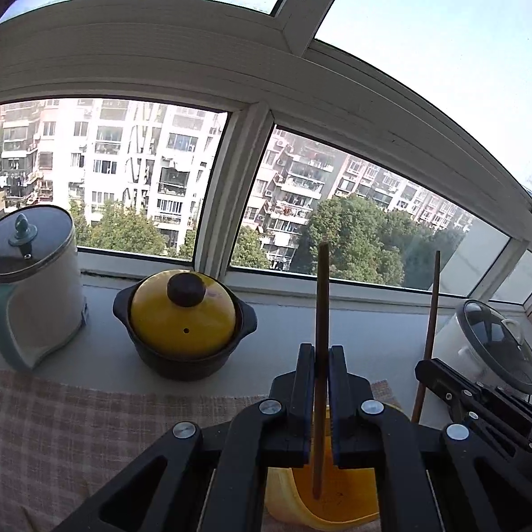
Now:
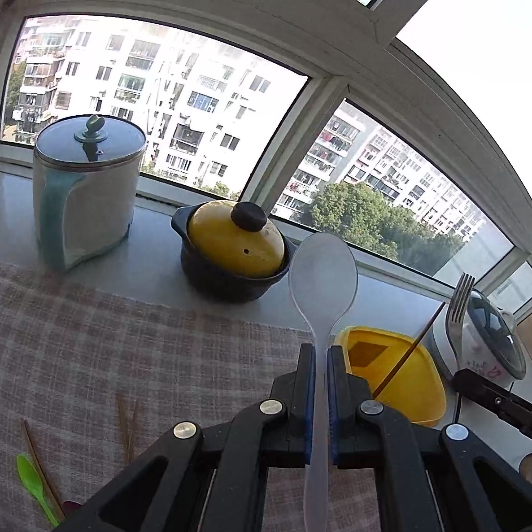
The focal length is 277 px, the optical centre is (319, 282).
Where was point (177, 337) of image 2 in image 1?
[140, 424]
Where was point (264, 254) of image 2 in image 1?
[209, 327]
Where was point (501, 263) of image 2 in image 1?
[502, 255]
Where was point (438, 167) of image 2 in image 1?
[402, 175]
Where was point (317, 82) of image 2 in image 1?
[236, 116]
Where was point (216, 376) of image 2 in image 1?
hidden
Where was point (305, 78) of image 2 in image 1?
[225, 115]
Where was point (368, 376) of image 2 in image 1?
hidden
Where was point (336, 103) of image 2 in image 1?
[262, 133]
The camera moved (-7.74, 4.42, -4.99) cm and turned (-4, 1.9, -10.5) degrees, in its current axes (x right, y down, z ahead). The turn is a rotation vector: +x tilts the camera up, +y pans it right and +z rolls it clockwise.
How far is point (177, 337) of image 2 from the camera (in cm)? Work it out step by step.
Same point in image 1: (140, 424)
Lens distortion: too large to triangulate
Depth by eye ≈ 30.4 cm
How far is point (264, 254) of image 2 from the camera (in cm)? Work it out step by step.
Same point in image 1: (209, 327)
Lens distortion: too large to triangulate
Depth by eye ≈ 36.2 cm
